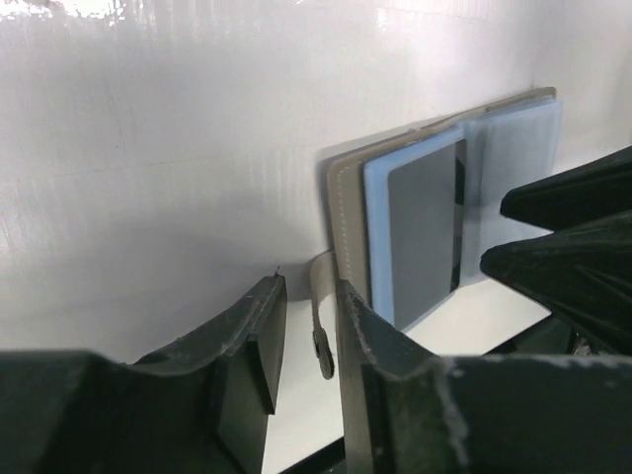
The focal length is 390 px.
Q1. the depth at the surface at <3, 332>?
A1. 4.2 inches

Q2. please estimate depth for the surface at <262, 138>
A2. 5.1 inches

Q3. In three-dimensional space, how far apart are the surface at <255, 87> and the surface at <560, 353>?
A3. 15.4 inches

Q4. how far apart the surface at <3, 332> and the surface at <96, 285>
A4. 1.0 inches

Q5. How far is it from the surface at <510, 442> over to the surface at <262, 138>?
A5. 4.6 inches

